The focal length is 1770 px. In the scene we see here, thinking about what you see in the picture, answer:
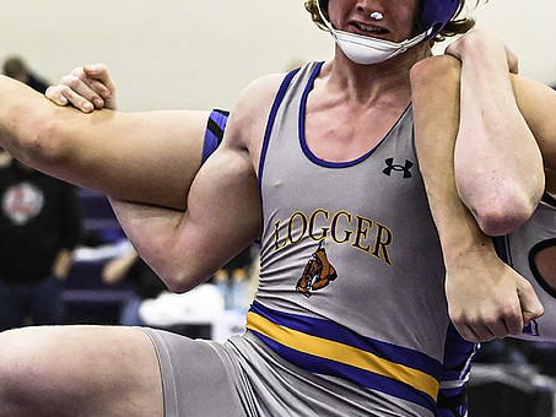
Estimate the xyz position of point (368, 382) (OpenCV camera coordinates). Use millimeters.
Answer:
(147, 282, 2860)

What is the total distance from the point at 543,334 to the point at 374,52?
1.78ft

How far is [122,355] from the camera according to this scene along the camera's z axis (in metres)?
2.83

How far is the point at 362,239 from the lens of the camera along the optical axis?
283 cm

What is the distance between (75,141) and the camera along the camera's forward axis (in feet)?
10.1

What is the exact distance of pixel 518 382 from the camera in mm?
8664

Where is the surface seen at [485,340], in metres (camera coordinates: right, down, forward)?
(0.31, 0.20, 2.65)

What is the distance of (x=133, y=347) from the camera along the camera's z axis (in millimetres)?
2861

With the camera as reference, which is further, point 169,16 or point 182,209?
point 169,16

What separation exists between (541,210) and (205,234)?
60 centimetres

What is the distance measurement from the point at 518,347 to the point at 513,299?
749cm

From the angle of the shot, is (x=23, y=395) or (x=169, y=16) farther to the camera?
(x=169, y=16)

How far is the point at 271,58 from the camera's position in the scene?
1435 centimetres

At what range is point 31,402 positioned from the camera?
109 inches

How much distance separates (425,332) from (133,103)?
11814mm

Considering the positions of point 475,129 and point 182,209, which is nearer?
point 475,129

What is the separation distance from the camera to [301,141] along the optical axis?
2913 mm

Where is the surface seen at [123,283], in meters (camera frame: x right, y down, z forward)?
(-0.99, 0.49, 11.41)

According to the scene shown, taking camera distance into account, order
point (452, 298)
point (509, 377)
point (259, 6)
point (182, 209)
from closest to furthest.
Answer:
1. point (452, 298)
2. point (182, 209)
3. point (509, 377)
4. point (259, 6)

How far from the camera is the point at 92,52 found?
14.7 m

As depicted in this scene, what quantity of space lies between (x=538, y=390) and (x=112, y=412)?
6610 millimetres

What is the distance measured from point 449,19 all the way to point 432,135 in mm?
298

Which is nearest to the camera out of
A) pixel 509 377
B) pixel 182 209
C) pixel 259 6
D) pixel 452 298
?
pixel 452 298
